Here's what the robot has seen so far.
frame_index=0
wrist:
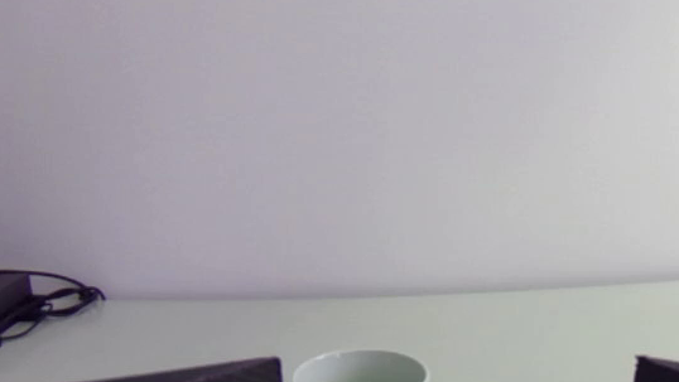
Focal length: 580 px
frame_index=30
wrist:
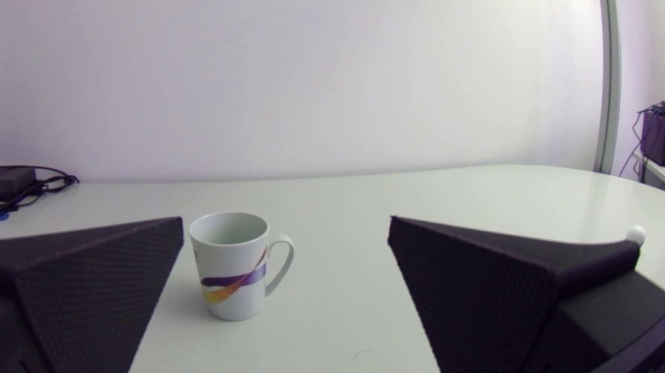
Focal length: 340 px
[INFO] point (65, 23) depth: 545 mm
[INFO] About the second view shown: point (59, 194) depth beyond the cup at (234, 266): 289 mm
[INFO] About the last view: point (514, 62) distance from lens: 890 mm
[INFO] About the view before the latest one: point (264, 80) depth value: 778 mm
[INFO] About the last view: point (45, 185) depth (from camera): 597 mm
